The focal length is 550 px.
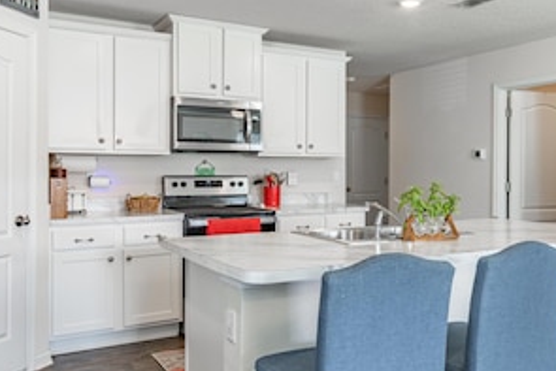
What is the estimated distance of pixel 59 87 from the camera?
3.83 metres

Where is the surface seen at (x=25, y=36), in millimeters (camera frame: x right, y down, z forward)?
(-1461, -870, 3238)

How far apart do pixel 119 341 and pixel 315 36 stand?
2.89 metres

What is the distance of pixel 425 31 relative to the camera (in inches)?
174

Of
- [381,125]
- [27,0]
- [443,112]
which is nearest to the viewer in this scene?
[27,0]

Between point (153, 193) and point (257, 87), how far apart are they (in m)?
1.20

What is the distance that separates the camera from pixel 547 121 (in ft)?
17.0

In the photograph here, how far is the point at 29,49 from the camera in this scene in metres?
3.26

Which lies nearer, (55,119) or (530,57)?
(55,119)

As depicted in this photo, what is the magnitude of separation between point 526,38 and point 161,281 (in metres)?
3.62

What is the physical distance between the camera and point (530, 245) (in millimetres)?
1755

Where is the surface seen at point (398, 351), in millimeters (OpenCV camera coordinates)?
(349, 474, 1559)

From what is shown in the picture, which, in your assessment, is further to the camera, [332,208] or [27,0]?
[332,208]

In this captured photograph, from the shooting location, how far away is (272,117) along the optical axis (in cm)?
465

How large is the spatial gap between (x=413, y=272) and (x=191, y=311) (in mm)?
1162

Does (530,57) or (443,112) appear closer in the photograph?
(530,57)

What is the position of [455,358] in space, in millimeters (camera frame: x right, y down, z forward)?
(620, 602, 1884)

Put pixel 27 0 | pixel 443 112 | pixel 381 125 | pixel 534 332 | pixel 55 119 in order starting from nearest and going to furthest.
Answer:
pixel 534 332
pixel 27 0
pixel 55 119
pixel 443 112
pixel 381 125

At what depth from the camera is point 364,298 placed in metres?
1.49

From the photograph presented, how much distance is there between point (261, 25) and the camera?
434 centimetres

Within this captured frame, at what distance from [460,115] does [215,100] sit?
8.64 feet

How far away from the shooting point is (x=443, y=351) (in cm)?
162

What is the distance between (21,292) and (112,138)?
1.25 m
